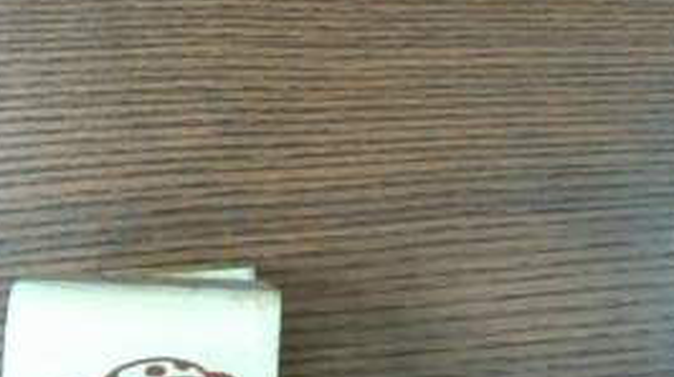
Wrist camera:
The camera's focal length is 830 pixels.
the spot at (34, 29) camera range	15.4 cm
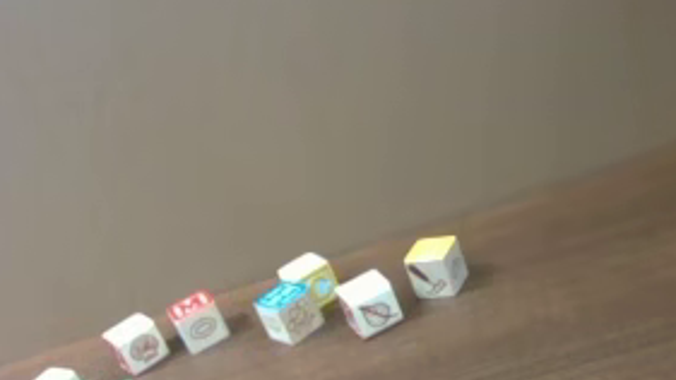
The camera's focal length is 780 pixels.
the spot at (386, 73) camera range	59.4 cm
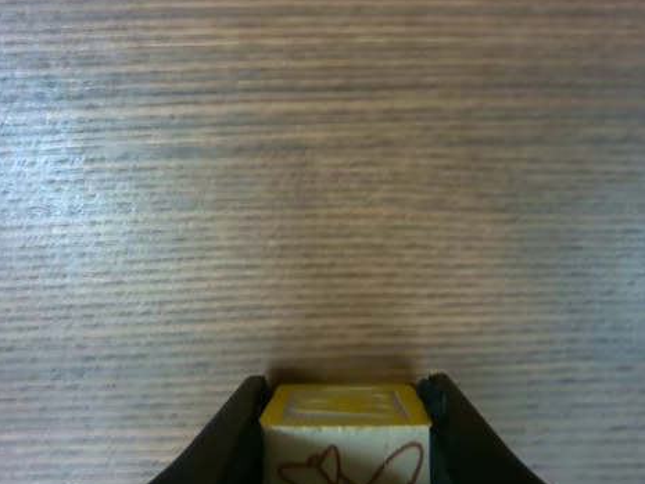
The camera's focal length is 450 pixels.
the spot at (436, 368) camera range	10.1 cm
